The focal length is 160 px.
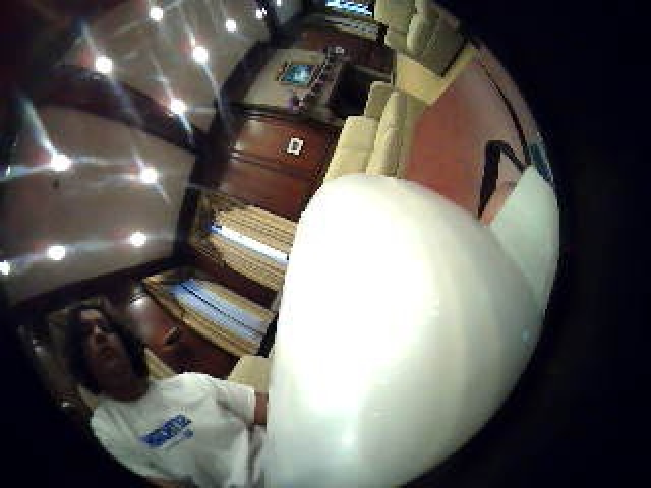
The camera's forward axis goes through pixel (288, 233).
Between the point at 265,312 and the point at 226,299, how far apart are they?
922 millimetres

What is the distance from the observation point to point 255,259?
3260 mm

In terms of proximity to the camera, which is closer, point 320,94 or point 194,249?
point 320,94

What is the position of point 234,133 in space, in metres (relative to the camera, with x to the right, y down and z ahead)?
(-1.270, -2.370, 3.202)

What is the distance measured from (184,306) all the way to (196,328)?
59.9 centimetres

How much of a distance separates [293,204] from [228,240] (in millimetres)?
1663

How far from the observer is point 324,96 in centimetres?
241.1

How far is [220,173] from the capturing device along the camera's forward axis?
3402 millimetres

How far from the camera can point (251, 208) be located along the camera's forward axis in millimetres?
3199

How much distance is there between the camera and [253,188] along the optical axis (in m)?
3.22

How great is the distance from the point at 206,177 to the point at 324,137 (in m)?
2.89

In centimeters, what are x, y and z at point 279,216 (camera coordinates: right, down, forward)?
(-18.3, -33.9, 311.7)

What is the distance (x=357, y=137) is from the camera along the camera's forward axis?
1.38 m

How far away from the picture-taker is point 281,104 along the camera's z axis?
267.3 centimetres

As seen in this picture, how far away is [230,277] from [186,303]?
46.34 inches

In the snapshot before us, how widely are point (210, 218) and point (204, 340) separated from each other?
2.65 m

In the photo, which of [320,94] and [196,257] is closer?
[320,94]

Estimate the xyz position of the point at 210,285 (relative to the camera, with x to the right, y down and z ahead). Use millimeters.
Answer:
(-1900, 1270, 3468)

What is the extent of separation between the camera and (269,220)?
10.184 feet

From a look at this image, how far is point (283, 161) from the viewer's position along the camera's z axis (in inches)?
117.70
